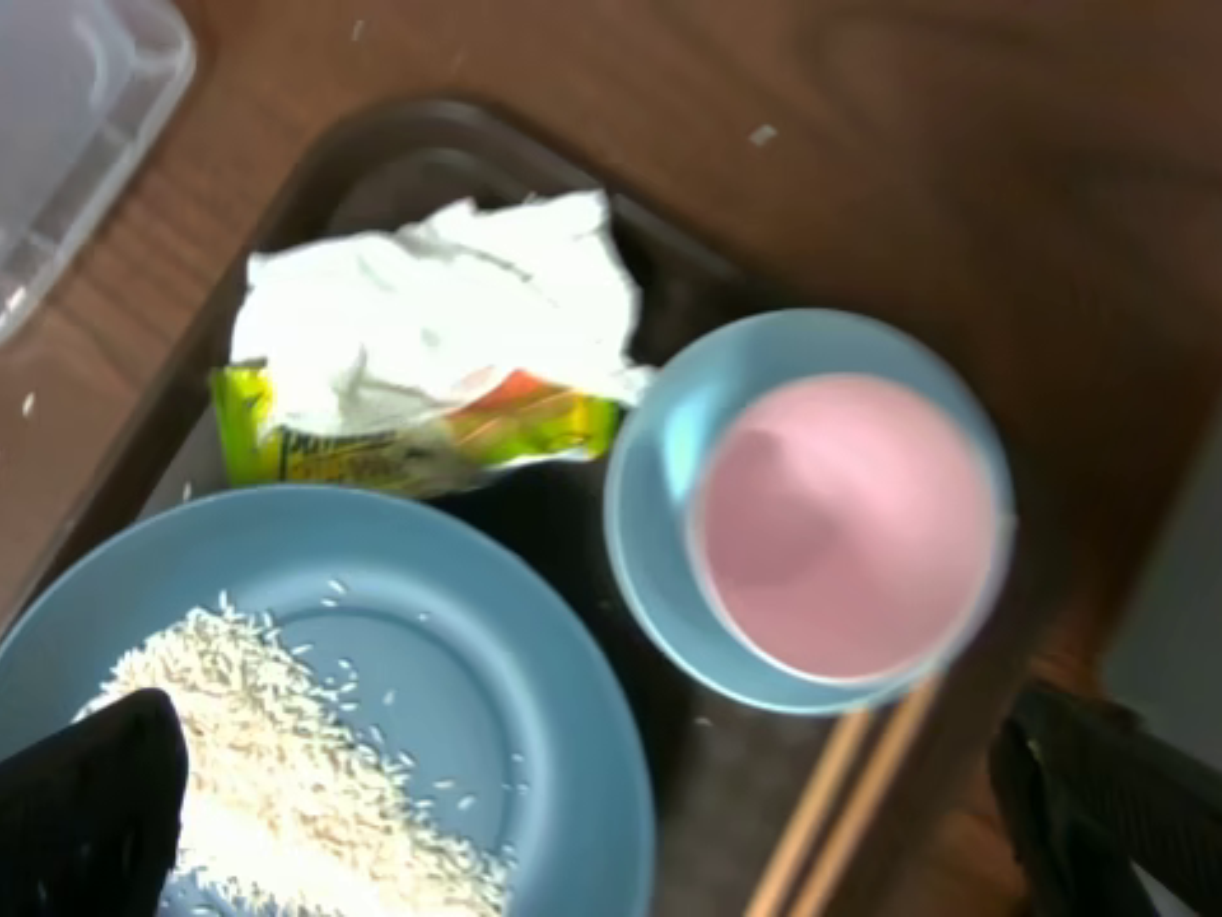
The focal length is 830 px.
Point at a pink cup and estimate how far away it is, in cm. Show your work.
Position in the image: (846, 518)
Edges: (790, 672), (904, 388)
Apparent span = √((904 - 790)² + (672 - 388)²) = 306 px
True span ≈ 7.7 cm
Depth = focal length × true span / apparent span = 830 × 7.7 / 306 = 20.9 cm
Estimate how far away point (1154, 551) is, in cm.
30.1
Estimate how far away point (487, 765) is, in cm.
27.9
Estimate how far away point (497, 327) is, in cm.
26.2
